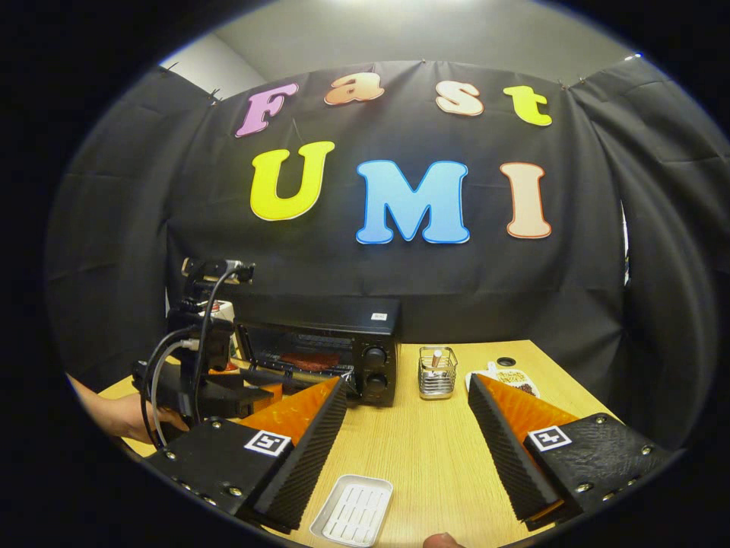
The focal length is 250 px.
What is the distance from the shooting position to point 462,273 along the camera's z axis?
664 millimetres

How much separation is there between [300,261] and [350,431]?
571 mm

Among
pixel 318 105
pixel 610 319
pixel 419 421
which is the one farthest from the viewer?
pixel 318 105

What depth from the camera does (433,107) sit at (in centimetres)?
64.7

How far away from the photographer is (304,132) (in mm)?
735

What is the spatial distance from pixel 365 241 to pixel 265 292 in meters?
0.40

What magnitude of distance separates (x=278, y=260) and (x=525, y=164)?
2.942 feet

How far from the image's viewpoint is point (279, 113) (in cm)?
75.5

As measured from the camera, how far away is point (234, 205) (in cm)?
79.4

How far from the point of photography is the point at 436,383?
423 millimetres

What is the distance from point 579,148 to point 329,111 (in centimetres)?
96.3

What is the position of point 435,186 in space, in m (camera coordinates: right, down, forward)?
(0.201, -0.297, 0.661)

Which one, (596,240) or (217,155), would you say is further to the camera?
(217,155)

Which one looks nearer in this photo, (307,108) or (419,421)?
(419,421)

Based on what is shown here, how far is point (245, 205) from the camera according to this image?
2.576 ft

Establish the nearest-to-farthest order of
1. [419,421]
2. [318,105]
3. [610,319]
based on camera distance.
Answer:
1. [419,421]
2. [610,319]
3. [318,105]

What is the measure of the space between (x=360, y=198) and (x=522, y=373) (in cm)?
69.6

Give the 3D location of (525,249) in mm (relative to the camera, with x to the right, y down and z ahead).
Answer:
(481, -90, 620)

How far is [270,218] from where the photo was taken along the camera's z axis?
0.76m

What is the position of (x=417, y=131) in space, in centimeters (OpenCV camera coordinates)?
(15.2, -53.6, 66.2)

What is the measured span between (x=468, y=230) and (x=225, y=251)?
85.0 cm

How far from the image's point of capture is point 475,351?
0.61 meters
